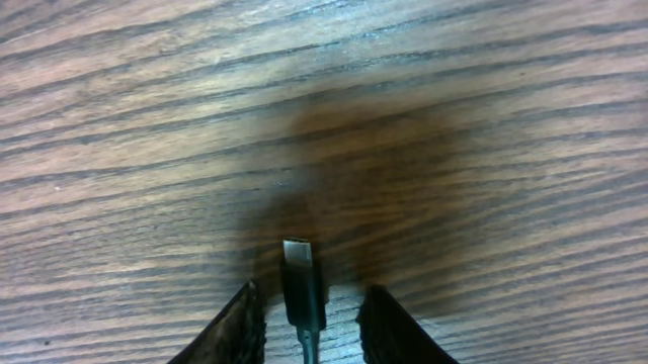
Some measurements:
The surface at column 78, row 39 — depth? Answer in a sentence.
In this image, the depth of the surface at column 78, row 39 is roughly 8.9 cm.
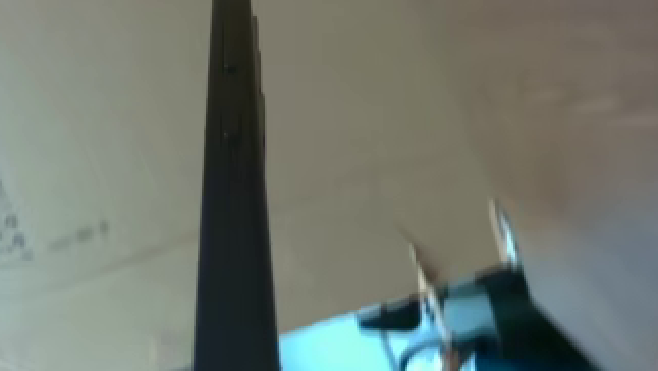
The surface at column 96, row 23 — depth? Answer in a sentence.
In this image, the depth of the surface at column 96, row 23 is roughly 67.2 cm.
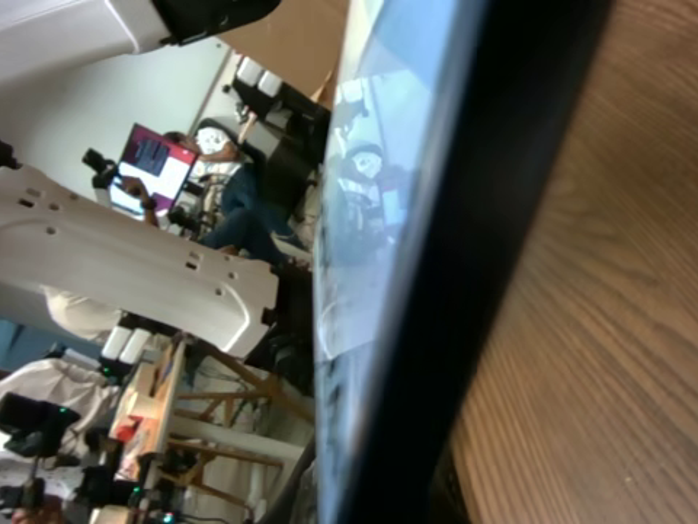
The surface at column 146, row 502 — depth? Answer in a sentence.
In this image, the depth of the surface at column 146, row 502 is roughly 143.3 cm.
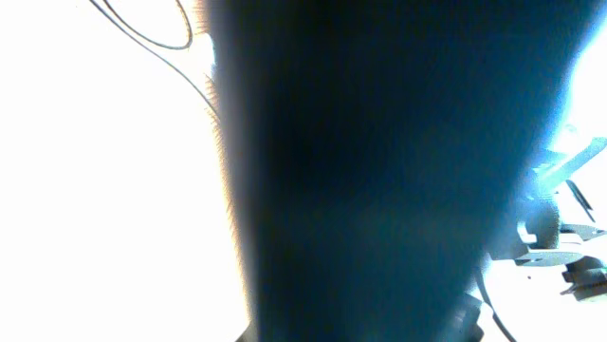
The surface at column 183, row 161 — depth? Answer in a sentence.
In this image, the depth of the surface at column 183, row 161 is roughly 38.0 cm.
